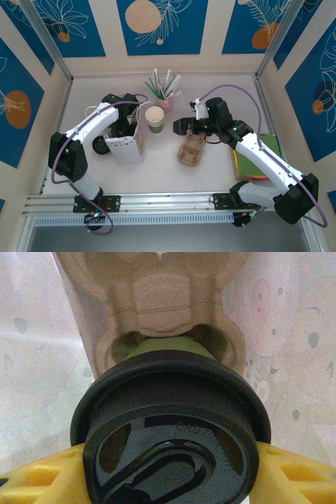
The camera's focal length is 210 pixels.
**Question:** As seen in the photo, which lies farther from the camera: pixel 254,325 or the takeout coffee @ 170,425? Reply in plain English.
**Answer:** pixel 254,325

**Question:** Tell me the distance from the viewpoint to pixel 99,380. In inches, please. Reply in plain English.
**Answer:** 3.1 inches from the camera.

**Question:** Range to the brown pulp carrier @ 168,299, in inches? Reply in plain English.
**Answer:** Its depth is about 4.9 inches.

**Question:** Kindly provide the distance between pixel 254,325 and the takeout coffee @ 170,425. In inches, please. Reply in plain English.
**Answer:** That's roughly 4.2 inches.

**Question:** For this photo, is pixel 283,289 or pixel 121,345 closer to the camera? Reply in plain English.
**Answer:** Pixel 283,289, it seems.

